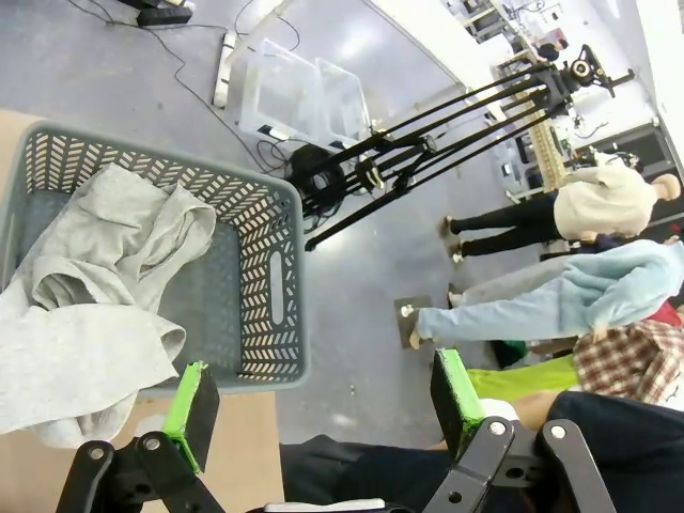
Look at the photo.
(1) If I'm looking through this camera, how far away is the point at (530, 487) (centimeters)?
Solution: 8 cm
(2) is the point at (630, 110) behind the point at (394, 432) depth-wise
Solution: Yes
(3) Figure out the depth difference between the grey floor at (353, 278) and the closer point at (255, 226)
(in centimeters)
Solution: 150 cm
(4) Can you estimate how far the point at (630, 110) is from the grey floor at (353, 278) (centimeters)?
Solution: 448 cm
(5) Need the closer of the point at (394, 135) and the point at (399, 317) to the camera.
Solution: The point at (394, 135)
